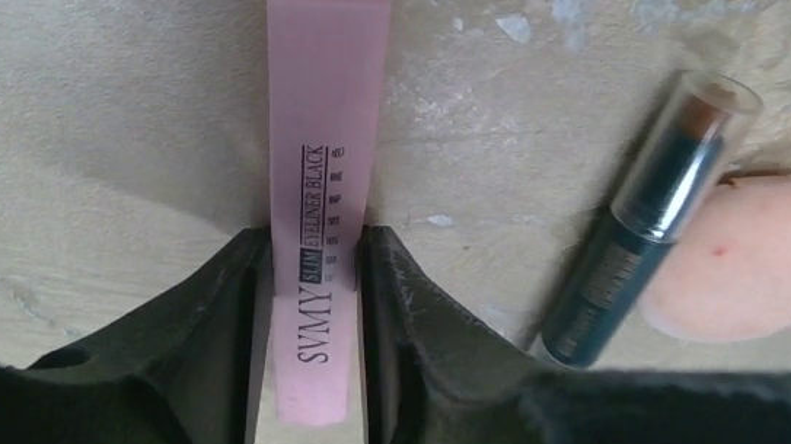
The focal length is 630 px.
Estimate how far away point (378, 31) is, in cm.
10.7
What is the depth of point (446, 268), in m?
0.17
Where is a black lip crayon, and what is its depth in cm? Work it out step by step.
Position in the image: (710, 109)
Edges: (611, 203), (674, 241)
Size in pixels = sqrt((674 - 611)^2 + (241 - 203)^2) = 74 px
Actual size ≈ 1.7 cm
Distance from the camera = focal length * actual size / size in pixels = 630 * 1.7 / 74 = 14.5 cm
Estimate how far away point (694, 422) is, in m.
0.03
